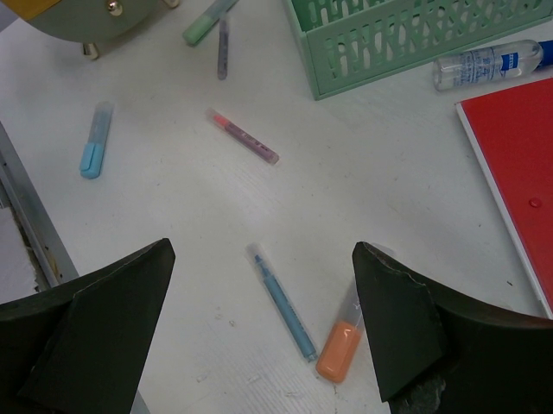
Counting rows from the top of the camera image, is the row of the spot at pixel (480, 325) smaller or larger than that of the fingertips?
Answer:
Larger.
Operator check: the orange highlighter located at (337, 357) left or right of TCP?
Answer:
Right.
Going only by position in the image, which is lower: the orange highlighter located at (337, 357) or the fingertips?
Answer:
The orange highlighter located at (337, 357).
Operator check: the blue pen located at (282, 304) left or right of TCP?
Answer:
Right.
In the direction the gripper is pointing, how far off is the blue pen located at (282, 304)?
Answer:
Around 0.045 m.
